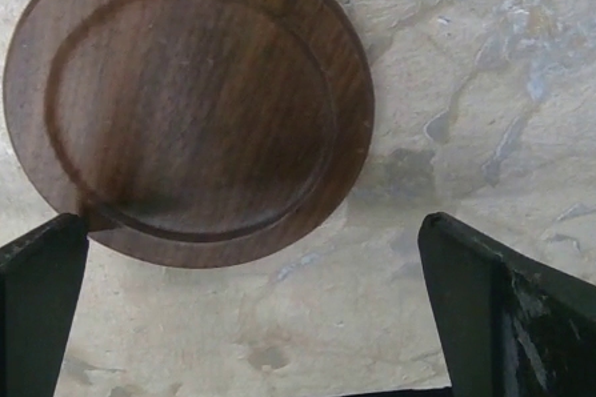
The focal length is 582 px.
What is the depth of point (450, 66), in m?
0.14
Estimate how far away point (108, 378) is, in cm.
20.0
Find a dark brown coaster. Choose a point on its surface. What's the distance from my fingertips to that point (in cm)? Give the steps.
Where the fingertips would meet: pixel (252, 224), depth ≈ 15.0 cm
Dark brown coaster: pixel (190, 96), depth ≈ 13.8 cm
Forward = object depth - fingertip depth = 13.8 - 15.0 = -1.2 cm
Right of the fingertips ≈ -1.5 cm
Down from the fingertips ≈ -3.2 cm
Total distance = sqrt(forward^2 + right^2 + down^2) = sqrt((-1.2)^2 + (-1.5)^2 + (-3.2)^2) = 3.7 cm
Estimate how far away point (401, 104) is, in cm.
14.6
